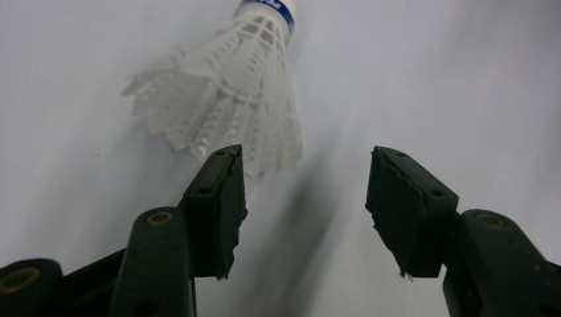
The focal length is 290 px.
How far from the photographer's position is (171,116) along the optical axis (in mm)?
130

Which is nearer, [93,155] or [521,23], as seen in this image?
[93,155]

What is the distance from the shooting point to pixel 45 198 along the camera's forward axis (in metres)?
0.121

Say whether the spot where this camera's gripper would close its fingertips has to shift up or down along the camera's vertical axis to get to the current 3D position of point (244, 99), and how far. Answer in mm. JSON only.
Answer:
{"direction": "up", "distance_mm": 35}

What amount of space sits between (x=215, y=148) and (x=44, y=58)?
8.8cm

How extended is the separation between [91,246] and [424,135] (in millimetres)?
157

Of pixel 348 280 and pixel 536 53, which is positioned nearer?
pixel 348 280

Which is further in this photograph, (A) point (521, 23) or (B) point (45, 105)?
(A) point (521, 23)

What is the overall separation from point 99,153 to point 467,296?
140mm

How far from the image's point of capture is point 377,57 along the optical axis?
0.465 ft

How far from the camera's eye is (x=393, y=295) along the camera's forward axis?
0.127 m

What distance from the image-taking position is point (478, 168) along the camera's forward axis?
0.451 feet

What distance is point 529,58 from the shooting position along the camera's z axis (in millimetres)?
147

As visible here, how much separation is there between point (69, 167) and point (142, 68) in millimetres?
54

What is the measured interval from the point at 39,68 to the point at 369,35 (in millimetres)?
156

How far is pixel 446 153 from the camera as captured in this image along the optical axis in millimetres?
137

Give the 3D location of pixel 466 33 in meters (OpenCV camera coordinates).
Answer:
(0.096, -0.065, 0.147)

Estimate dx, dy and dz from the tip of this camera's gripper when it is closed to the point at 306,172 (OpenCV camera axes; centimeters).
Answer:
(0.2, -0.1, 1.8)

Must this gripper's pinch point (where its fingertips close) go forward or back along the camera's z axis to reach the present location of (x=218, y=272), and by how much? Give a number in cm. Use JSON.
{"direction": "back", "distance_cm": 4.0}

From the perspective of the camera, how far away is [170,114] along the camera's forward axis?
0.130 m

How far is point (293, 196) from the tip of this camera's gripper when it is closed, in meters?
0.019

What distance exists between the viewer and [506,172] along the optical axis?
138 millimetres

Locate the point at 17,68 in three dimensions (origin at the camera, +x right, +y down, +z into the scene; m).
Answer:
(-0.118, -0.041, 0.128)

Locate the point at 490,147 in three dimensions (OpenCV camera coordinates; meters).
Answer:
(0.102, -0.006, 0.139)

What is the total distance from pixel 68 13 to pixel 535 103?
0.232 m
